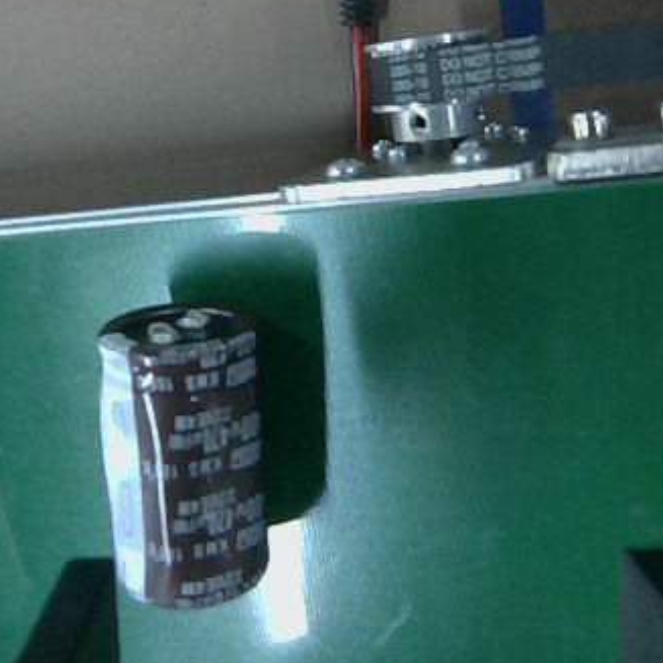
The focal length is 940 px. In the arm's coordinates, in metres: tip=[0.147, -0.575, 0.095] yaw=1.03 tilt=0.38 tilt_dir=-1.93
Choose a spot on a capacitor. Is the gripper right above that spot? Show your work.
Capacitor: pixel (177, 404)
Spot straight below the gripper: (405, 513)
Gap right in the image ≈ -0.034 m
Gap up in the image ≈ 0.028 m
Image right, in the arm's axes = (cos(yaw), sin(yaw)) = (cos(1.03), sin(1.03)) = (0.515, 0.857)
Image up, in the arm's axes = (-sin(yaw), cos(yaw)) = (-0.857, 0.515)
Move = gap right · image right + gap up · image up = -0.034 · (0.515, 0.857) + 0.028 · (-0.857, 0.515) = (-0.042, -0.015) m
New position = tip + move = (0.147, -0.575) + (-0.042, -0.015) = (0.105, -0.590) m
Length of the move = √((-0.042)² + (-0.015)²) = 0.045 m
Lined up (within 0.02 m)? 0.045 ≥ 0.02, so no
